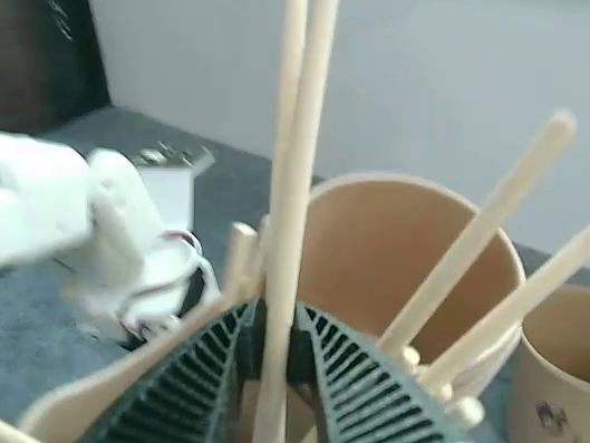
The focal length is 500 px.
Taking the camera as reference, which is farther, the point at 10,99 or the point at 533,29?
the point at 10,99

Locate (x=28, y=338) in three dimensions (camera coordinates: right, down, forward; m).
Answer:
(-0.192, 0.085, 0.375)

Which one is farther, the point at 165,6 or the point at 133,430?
the point at 165,6

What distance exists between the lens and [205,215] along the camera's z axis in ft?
1.700

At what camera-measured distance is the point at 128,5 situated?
2.144 ft

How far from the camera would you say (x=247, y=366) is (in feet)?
0.367

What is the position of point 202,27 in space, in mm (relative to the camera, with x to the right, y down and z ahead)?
(-109, -230, 599)

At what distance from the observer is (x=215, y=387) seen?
96 millimetres

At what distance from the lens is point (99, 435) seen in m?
0.082

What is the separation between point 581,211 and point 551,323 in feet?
0.574

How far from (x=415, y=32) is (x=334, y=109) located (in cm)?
12.3

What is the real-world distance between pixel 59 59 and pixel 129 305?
22.65 inches

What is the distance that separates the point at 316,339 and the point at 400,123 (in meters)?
0.427

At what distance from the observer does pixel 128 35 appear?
0.680 meters

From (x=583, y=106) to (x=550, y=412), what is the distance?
0.849 feet

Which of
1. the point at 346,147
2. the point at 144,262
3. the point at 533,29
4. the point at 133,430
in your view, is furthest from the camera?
the point at 346,147

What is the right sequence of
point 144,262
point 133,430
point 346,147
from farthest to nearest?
point 346,147 → point 144,262 → point 133,430

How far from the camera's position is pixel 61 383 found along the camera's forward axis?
0.343 m

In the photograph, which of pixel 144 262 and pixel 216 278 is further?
pixel 216 278

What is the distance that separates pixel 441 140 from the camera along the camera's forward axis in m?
0.486

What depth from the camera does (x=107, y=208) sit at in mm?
209

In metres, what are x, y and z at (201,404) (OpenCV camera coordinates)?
(-0.017, 0.032, 0.091)

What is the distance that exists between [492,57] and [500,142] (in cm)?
7.6
